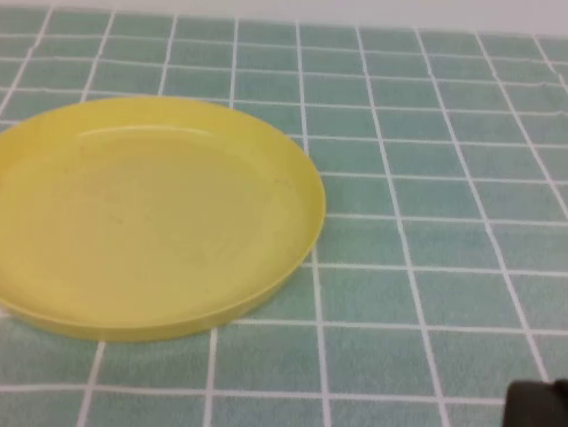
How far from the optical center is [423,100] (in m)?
0.50

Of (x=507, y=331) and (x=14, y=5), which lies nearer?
(x=507, y=331)

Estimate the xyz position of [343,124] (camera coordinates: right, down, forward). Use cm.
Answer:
(4.0, -6.0, 47.2)

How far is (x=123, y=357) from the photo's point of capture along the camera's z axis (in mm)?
308

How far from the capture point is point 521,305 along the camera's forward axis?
356mm

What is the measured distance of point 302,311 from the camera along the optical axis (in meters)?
0.34

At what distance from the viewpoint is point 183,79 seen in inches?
19.68

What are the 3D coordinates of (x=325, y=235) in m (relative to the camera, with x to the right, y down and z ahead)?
(0.023, 0.012, 0.384)

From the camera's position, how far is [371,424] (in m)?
0.29

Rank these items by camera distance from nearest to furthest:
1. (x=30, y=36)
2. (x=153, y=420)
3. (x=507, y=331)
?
(x=153, y=420) < (x=507, y=331) < (x=30, y=36)

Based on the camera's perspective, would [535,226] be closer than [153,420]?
No

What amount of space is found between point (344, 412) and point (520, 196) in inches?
7.83

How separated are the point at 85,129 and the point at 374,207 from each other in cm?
18.2

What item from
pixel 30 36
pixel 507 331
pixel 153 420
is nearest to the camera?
pixel 153 420

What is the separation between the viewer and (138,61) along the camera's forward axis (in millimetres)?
515

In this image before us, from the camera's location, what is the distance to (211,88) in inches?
19.41

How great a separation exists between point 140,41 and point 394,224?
0.26 meters

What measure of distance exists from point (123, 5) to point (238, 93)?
0.15 meters

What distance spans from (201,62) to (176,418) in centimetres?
30.6

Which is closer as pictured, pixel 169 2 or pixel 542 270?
pixel 542 270

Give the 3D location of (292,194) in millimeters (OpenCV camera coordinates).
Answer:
(5, -11, 401)

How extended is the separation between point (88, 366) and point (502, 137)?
31.3 centimetres

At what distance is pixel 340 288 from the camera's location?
1.159 feet
